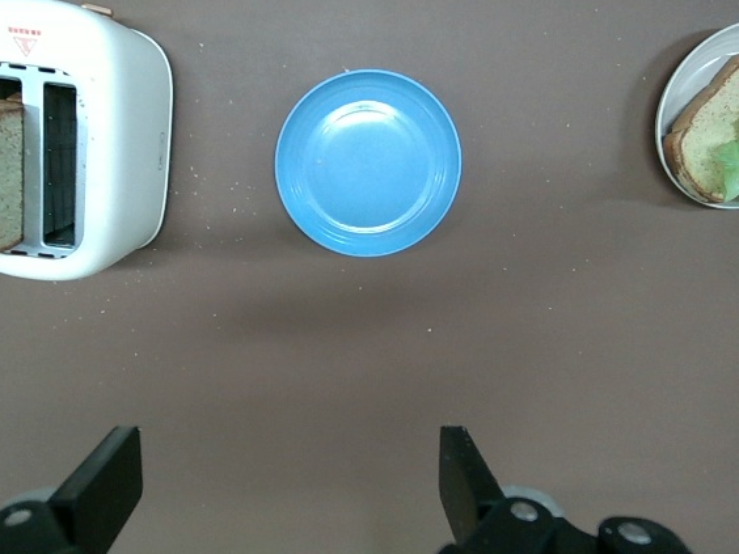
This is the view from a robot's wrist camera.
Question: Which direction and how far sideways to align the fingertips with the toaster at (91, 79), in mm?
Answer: 168mm left, approximately.

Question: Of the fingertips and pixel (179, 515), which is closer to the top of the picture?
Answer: The fingertips are closer to the top edge than pixel (179, 515).

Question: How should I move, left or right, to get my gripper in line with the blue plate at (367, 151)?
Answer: Right!

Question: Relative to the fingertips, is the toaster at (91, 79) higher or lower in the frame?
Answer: In the frame, the toaster at (91, 79) appears higher than the fingertips.

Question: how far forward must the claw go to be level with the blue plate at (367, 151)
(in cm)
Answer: Around 40.5cm forward.

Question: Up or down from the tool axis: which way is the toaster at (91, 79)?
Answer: The gripper should go up.

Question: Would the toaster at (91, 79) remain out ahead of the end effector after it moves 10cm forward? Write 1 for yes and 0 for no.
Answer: 1

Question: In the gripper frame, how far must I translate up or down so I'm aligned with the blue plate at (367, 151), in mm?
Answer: Move the gripper 130mm up.

